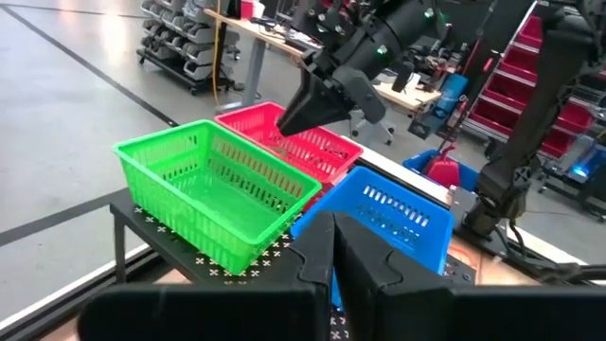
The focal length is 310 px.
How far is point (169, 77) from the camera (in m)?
3.01
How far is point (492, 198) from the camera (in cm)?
57.4
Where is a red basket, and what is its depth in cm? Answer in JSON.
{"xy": [318, 152], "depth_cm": 41.2}
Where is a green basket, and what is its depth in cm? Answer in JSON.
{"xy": [222, 192], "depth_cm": 32.9}
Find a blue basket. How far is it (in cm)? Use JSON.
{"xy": [404, 218], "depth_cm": 33.8}
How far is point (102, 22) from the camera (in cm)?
382.4
